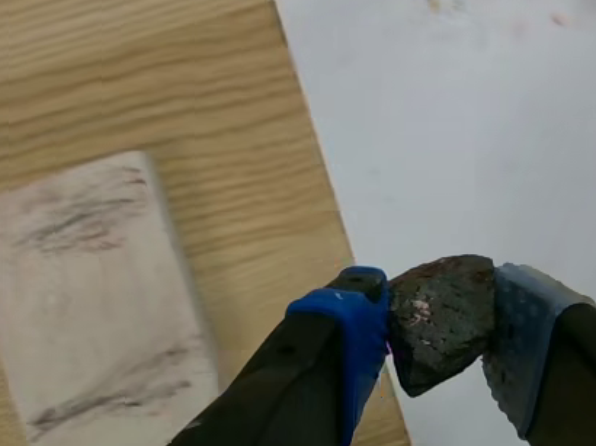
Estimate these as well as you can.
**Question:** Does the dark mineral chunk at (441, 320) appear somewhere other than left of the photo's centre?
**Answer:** Yes.

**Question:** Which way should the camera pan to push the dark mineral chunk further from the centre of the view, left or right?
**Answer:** Left.

